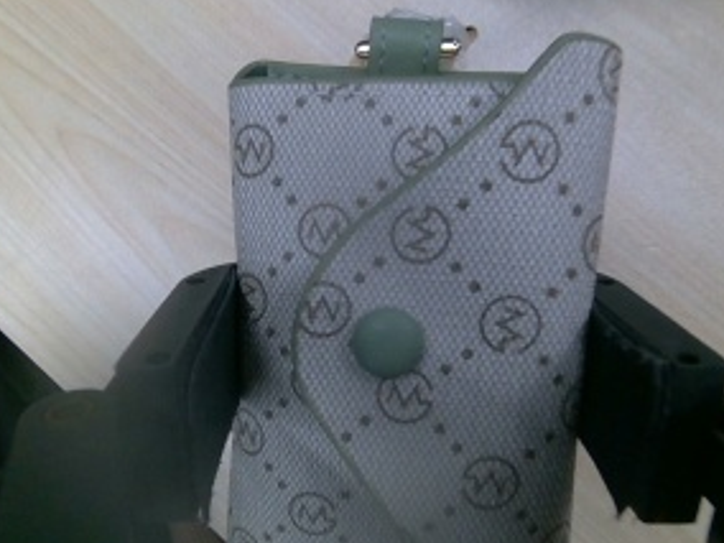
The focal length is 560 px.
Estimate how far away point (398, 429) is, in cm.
8.0
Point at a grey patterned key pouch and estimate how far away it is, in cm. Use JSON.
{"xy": [421, 174], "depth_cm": 7.3}
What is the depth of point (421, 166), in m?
0.074
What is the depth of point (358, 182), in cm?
7.6
